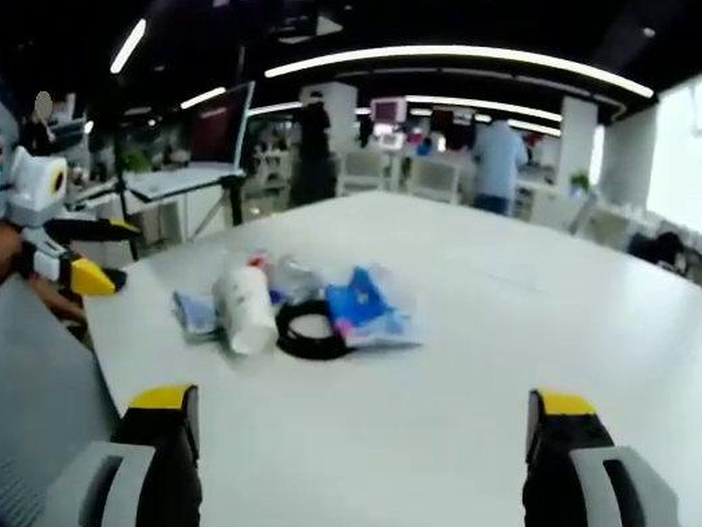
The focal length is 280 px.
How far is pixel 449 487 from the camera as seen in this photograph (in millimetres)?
159

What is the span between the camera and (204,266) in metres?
0.50

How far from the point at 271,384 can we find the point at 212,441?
8.9cm

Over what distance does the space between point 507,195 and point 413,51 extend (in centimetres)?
273.0

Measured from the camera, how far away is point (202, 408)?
22.0 cm

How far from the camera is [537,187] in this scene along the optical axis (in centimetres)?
256.7

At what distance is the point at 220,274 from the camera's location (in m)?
0.47

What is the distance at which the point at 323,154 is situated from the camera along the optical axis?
314.8 centimetres

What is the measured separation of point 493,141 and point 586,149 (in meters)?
3.58

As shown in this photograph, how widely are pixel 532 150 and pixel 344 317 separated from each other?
6.03 meters

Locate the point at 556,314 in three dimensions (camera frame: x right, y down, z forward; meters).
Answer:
(0.343, 0.084, 0.378)

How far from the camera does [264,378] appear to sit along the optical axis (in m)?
0.27

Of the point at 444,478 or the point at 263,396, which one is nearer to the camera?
the point at 444,478

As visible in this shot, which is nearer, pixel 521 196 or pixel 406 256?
pixel 406 256

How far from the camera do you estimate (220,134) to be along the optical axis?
690 mm

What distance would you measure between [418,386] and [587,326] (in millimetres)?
329

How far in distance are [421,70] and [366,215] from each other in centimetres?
514.5

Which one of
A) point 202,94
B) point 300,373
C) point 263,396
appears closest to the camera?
point 263,396

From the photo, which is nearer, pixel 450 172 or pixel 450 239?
pixel 450 239

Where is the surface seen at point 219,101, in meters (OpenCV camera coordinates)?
(-0.404, -0.493, 0.694)

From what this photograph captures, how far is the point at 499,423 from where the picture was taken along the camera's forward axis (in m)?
0.21

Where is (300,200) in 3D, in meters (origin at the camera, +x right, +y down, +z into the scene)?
(-0.603, -0.756, 3.319)

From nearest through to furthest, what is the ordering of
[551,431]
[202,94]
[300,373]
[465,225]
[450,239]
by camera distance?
[551,431]
[300,373]
[450,239]
[465,225]
[202,94]
